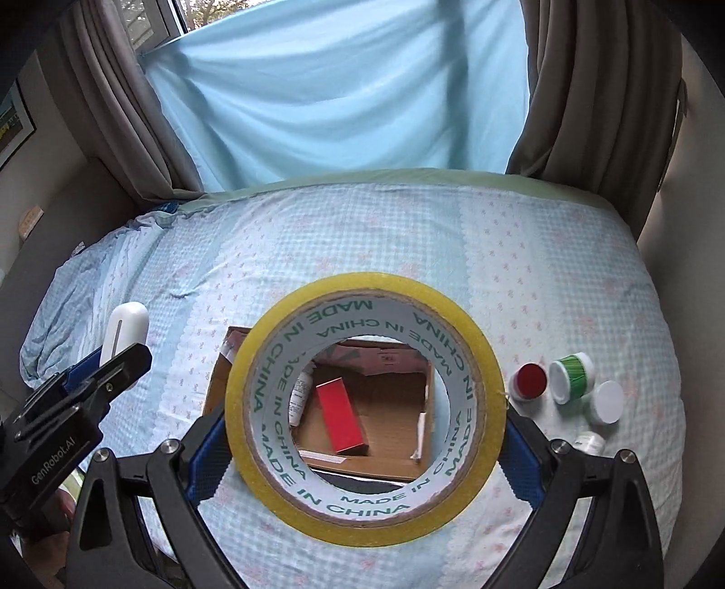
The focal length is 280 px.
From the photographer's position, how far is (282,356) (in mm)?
98

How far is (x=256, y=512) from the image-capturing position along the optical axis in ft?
1.055

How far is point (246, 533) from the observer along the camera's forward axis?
0.988 feet

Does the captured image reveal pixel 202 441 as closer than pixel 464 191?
Yes

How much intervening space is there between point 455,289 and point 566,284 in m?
0.226

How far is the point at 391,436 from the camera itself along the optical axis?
0.361 metres

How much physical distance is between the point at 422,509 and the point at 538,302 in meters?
0.457

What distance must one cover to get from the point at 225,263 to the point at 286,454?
622 mm

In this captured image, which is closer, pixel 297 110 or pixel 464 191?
pixel 464 191

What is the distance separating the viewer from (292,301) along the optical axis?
0.310ft

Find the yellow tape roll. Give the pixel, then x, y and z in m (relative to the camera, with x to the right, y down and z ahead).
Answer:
(363, 508), at (0.000, 0.066, 0.075)

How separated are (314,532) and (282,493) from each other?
17 mm

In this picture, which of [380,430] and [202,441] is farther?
[380,430]

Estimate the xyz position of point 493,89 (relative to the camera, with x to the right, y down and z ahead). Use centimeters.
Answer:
(37.9, -64.1, 54.7)

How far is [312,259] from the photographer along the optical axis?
55.6 centimetres

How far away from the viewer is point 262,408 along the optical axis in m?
0.090

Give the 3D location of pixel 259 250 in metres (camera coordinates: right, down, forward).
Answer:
(-0.240, -0.140, 0.607)

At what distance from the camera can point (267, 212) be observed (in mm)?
674
